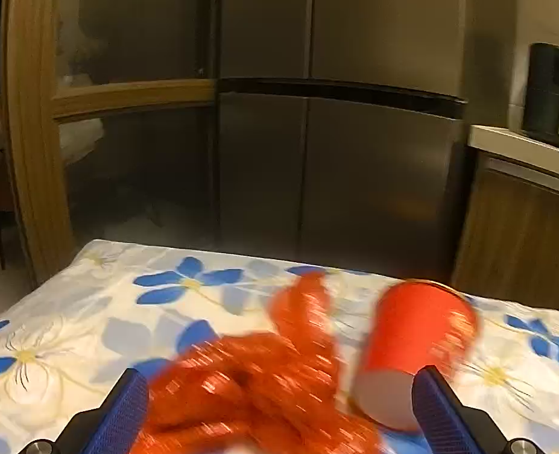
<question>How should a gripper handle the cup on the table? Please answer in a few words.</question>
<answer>Grip its sides gently, without crushing.</answer>
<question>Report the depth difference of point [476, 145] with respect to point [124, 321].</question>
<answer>0.456 m</answer>
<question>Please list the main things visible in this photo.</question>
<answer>Red cup, crumpled red plastic, floral tablecloth, refrigerator, cabinet, framed glass panel, gripper fingers</answer>
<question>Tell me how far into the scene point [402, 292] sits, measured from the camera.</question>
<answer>0.234 m</answer>
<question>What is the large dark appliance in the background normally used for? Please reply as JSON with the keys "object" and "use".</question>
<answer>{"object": "refrigerator", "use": "keeping food and drinks cold"}</answer>
